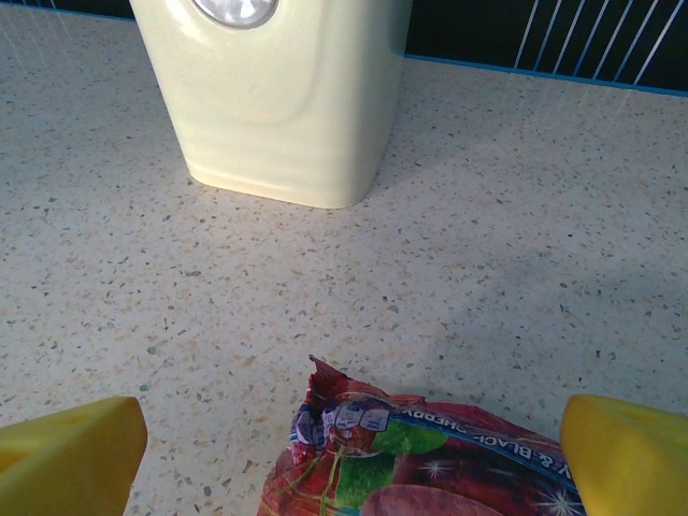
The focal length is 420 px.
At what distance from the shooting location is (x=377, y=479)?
0.116 metres

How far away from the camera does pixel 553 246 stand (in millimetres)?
235

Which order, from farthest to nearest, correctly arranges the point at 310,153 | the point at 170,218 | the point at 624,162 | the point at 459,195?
the point at 624,162 > the point at 459,195 > the point at 170,218 > the point at 310,153

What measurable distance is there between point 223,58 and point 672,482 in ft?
0.671

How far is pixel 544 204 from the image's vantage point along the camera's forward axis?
258 millimetres

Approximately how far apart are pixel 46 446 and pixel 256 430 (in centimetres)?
10.2

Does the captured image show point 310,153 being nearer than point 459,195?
Yes

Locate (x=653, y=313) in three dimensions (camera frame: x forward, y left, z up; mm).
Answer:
(207, -153, -25)

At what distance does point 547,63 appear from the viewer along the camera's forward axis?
0.398m

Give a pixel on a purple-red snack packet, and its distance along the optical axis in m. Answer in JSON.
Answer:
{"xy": [430, 463], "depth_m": 0.119}

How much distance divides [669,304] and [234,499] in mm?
222

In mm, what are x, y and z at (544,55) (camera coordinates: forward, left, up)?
(392, -187, 195)

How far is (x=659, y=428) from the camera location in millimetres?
72

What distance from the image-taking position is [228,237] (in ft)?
0.755

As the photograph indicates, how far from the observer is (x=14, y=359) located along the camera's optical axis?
179 millimetres

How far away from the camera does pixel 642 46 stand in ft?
1.219

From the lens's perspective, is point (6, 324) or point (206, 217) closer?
point (6, 324)

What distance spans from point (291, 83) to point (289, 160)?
4.5cm
